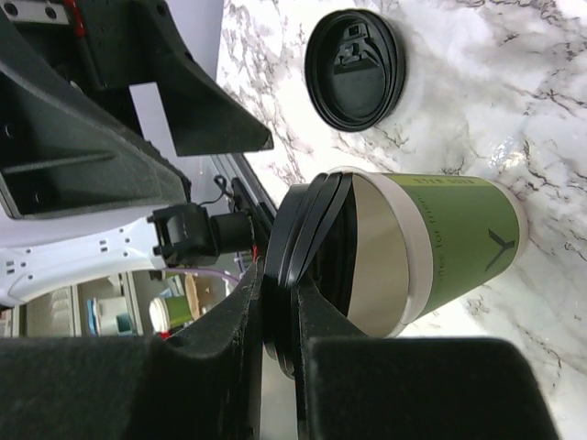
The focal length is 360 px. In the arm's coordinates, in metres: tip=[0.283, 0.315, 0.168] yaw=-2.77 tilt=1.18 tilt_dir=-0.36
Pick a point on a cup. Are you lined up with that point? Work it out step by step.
Cup: pixel (437, 236)
Spot straight below the gripper: (503, 227)
Gap right in the picture ≈ 0.026 m (measured parallel to the ground, though from here the point appears left of the landing spot)
Gap up in the picture ≈ 0.011 m (measured parallel to the ground, though from here the point appears below the landing spot)
Picture right, in the arm's axes = (cos(yaw), sin(yaw)) = (cos(-2.77), sin(-2.77)) = (-0.932, -0.363)
Picture up, in the arm's axes = (-sin(yaw), cos(yaw)) = (0.363, -0.932)
Move = gap right · picture right + gap up · picture up = 0.026 · (-0.932, -0.363) + 0.011 · (0.363, -0.932) = (-0.020, -0.020) m
New position = tip + move = (0.283, 0.315) + (-0.020, -0.020) = (0.263, 0.295) m
Length of the move = √((-0.020)² + (-0.020)²) = 0.028 m
Lined up (within 0.02 m)? 0.028 ≥ 0.02, so no
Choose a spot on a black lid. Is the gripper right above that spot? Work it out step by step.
Black lid: pixel (355, 59)
Spot straight below the gripper: (503, 227)
Gap right in the picture ≈ -0.115 m
Gap up in the picture ≈ 0.119 m
Picture right, in the arm's axes = (cos(yaw), sin(yaw)) = (cos(-2.77), sin(-2.77)) = (-0.932, -0.363)
Picture up, in the arm's axes = (-sin(yaw), cos(yaw)) = (0.363, -0.932)
Move = gap right · picture right + gap up · picture up = -0.115 · (-0.932, -0.363) + 0.119 · (0.363, -0.932) = (0.150, -0.069) m
New position = tip + move = (0.283, 0.315) + (0.150, -0.069) = (0.433, 0.246) m
Length of the move = √(0.150² + (-0.069)²) = 0.165 m
Lined up (within 0.02 m)? 0.165 ≥ 0.02, so no
